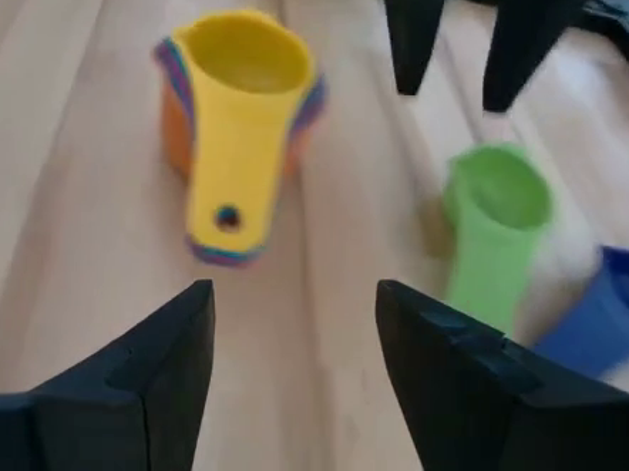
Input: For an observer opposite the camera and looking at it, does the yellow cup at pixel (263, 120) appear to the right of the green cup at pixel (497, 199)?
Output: yes
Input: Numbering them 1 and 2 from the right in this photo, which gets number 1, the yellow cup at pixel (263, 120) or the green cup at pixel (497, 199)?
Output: the green cup
